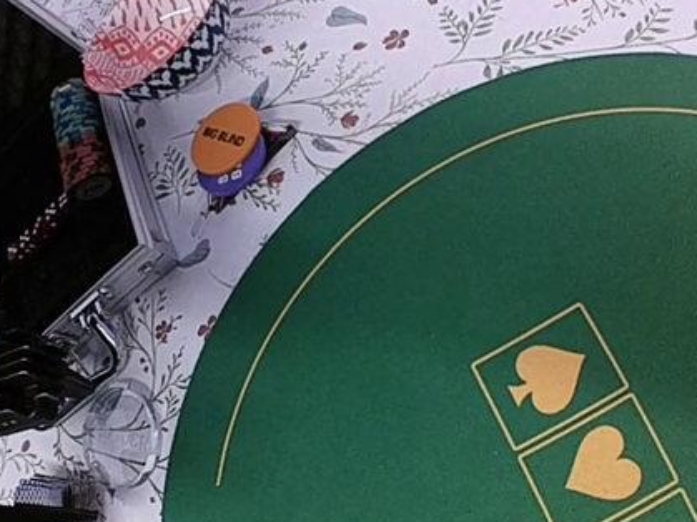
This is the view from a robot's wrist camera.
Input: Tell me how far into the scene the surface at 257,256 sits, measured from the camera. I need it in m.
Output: roughly 0.305 m
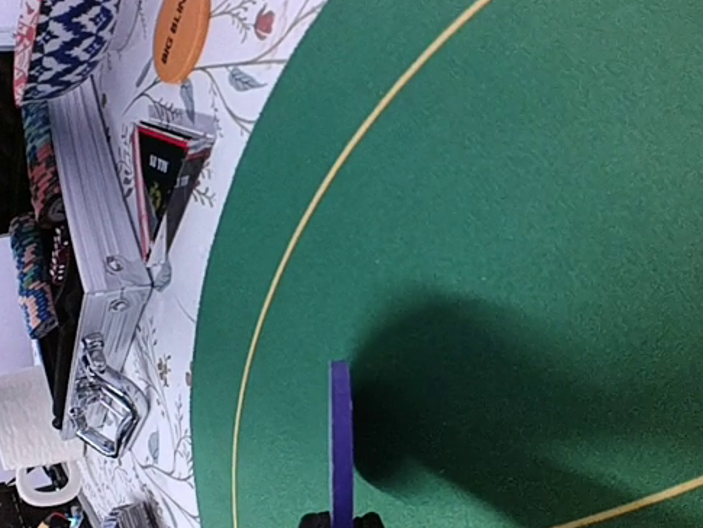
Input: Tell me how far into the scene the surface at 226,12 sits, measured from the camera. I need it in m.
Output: roughly 0.155 m
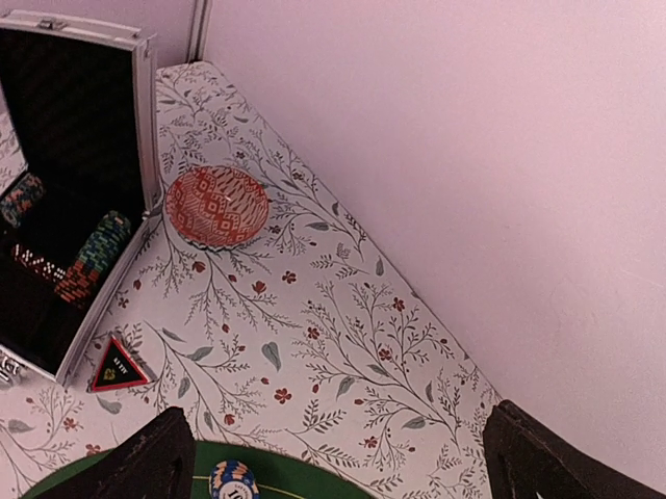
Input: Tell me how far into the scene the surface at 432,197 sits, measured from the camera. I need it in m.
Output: roughly 0.400 m
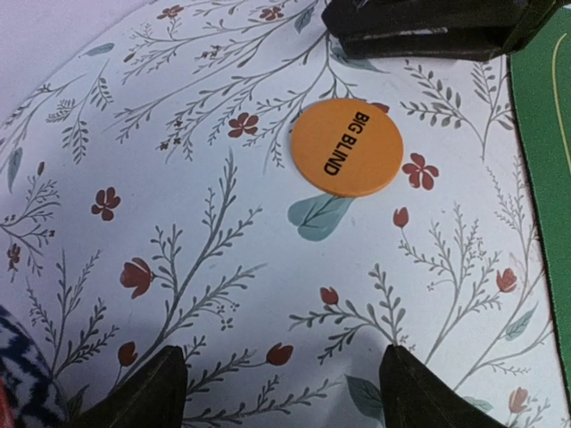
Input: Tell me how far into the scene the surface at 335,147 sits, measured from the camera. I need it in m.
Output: roughly 0.123 m
